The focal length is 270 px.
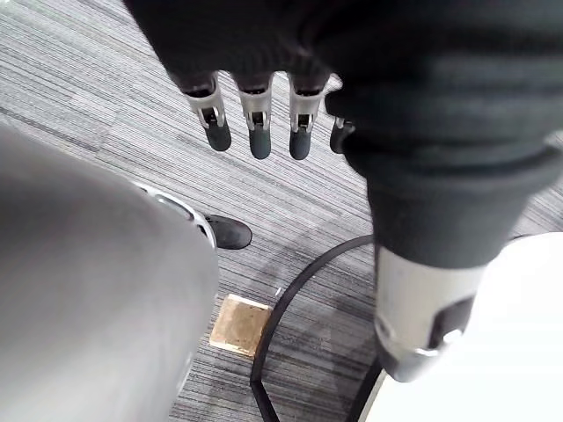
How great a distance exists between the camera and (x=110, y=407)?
0.115m

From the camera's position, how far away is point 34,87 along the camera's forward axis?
49.0 cm

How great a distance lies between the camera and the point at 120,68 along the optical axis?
0.533 meters

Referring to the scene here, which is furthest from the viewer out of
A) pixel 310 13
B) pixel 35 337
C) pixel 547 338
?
pixel 547 338

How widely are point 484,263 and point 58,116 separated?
0.675 m

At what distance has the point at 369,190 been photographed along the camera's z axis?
69 millimetres

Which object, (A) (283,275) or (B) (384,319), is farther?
(A) (283,275)

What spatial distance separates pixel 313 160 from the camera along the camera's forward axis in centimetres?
62.4

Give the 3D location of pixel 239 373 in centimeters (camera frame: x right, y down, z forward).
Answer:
(-10.2, 32.2, 55.4)

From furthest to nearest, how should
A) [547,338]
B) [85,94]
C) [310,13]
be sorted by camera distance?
[85,94]
[547,338]
[310,13]

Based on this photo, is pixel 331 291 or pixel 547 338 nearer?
pixel 547 338

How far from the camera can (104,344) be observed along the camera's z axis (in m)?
0.115

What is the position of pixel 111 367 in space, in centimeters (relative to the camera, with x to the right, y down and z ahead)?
(-7.8, 6.5, 11.7)

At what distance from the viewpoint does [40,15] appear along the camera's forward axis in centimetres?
50.1

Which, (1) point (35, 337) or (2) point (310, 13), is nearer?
(2) point (310, 13)

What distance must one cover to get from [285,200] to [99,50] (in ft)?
1.559

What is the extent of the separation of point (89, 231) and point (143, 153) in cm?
46.5

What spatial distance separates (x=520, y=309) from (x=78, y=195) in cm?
39.5

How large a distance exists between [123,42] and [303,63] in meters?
0.637

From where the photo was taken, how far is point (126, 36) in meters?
0.542

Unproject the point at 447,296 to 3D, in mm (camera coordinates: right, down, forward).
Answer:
(40, 20, 68)

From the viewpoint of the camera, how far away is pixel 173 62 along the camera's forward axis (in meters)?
0.095

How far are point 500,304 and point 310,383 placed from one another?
447 mm
